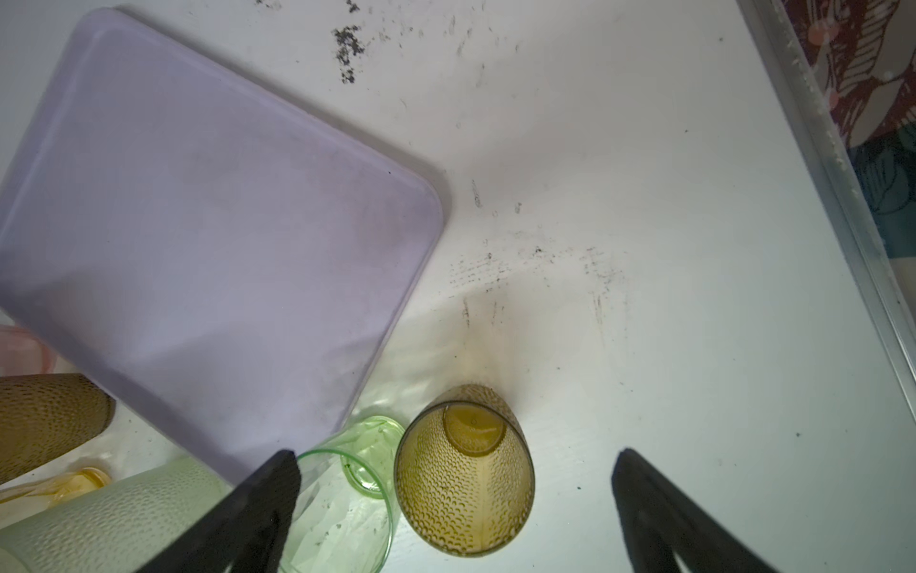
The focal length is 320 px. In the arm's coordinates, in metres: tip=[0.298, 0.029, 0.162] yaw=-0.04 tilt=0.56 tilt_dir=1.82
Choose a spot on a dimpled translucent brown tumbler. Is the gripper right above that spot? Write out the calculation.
Dimpled translucent brown tumbler: pixel (463, 462)
Spot straight below the gripper: (489, 367)
Error right in the picture ≈ -0.019 m
Error up in the picture ≈ -0.061 m
Picture right, in the arm's axes = (cos(yaw), sin(yaw)) = (cos(-0.04), sin(-0.04)) = (0.999, -0.040)
Picture up, in the arm's axes = (-sin(yaw), cos(yaw)) = (0.040, 0.999)
Move = error right × picture right + error up × picture up = -0.019 × (0.999, -0.040) + (-0.061) × (0.040, 0.999) = (-0.021, -0.060) m
Target = tip + move = (0.298, 0.029) + (-0.021, -0.060) = (0.277, -0.031) m
Distance to move = √((-0.021)² + (-0.060)²) = 0.064 m
Lined up (within 0.02 m)? 0.064 ≥ 0.02, so no
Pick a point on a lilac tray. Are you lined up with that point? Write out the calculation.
Lilac tray: pixel (217, 243)
Spot straight below the gripper: (489, 367)
Error right in the picture ≈ -0.227 m
Error up in the picture ≈ 0.094 m
Picture right, in the arm's axes = (cos(yaw), sin(yaw)) = (cos(-0.04), sin(-0.04)) = (0.999, -0.040)
Picture up, in the arm's axes = (-sin(yaw), cos(yaw)) = (0.040, 0.999)
Move = error right × picture right + error up × picture up = -0.227 × (0.999, -0.040) + 0.094 × (0.040, 0.999) = (-0.223, 0.103) m
Target = tip + move = (0.298, 0.029) + (-0.223, 0.103) = (0.075, 0.132) m
Distance to move = √((-0.223)² + 0.103²) = 0.246 m
Lined up (within 0.02 m)? 0.246 ≥ 0.02, so no
